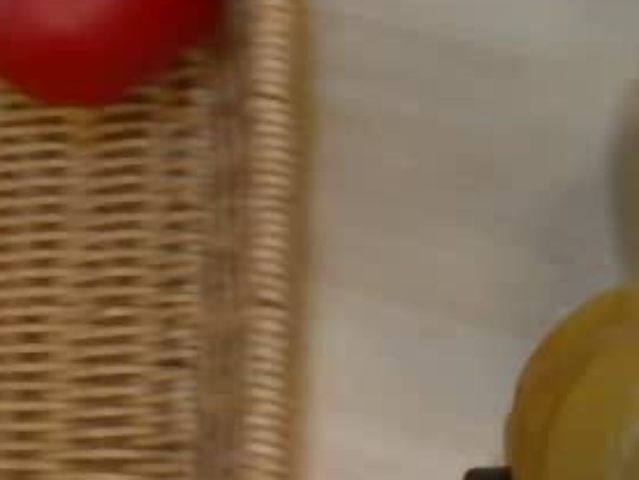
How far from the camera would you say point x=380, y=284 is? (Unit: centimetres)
35.5 cm
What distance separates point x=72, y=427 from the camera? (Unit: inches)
14.3 in
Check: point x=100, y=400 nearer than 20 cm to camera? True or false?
false
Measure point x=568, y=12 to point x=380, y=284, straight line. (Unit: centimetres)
8.5 cm
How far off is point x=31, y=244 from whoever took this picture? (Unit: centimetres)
38.0 cm
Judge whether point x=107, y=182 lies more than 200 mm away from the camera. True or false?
true
